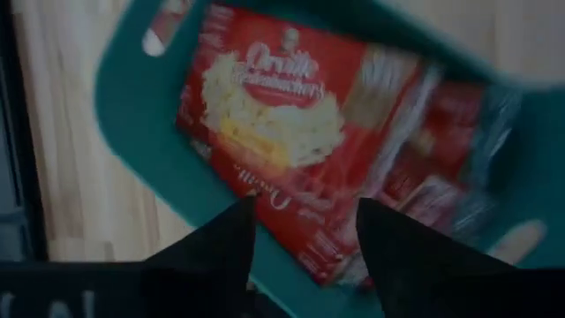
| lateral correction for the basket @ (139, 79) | Left. |
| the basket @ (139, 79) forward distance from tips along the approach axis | 12 cm. |
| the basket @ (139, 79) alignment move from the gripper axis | 12 cm to the left; 4 cm up. |
